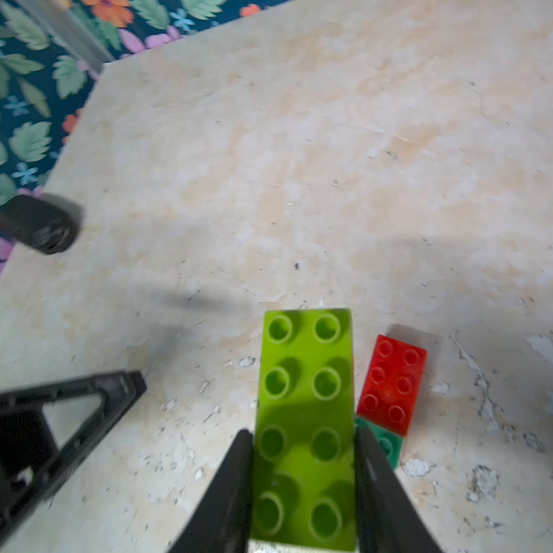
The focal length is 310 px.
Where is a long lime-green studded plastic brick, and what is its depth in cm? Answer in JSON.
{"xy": [304, 477], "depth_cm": 8.3}
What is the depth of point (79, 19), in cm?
55.3
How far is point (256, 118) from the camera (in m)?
0.354
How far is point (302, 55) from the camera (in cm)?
36.4
